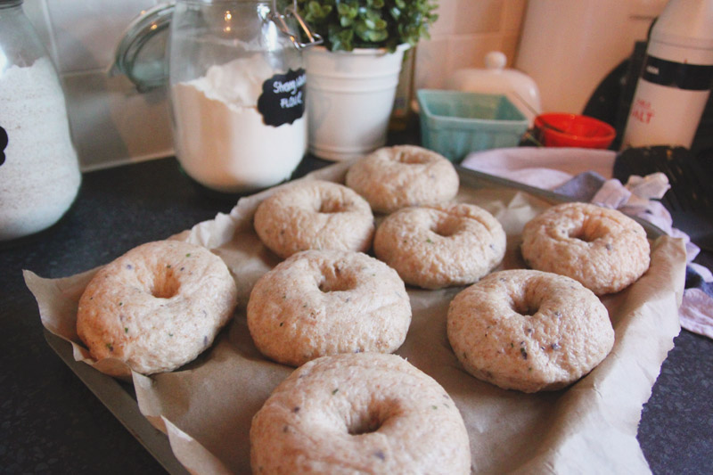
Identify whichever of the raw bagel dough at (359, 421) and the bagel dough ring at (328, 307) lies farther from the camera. the bagel dough ring
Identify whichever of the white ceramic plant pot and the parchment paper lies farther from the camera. the white ceramic plant pot
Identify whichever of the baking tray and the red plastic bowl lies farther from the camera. the red plastic bowl
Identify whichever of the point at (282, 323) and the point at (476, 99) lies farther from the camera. the point at (476, 99)
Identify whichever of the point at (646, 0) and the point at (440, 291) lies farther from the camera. the point at (646, 0)
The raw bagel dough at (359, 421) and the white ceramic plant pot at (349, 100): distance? about 36.1 centimetres
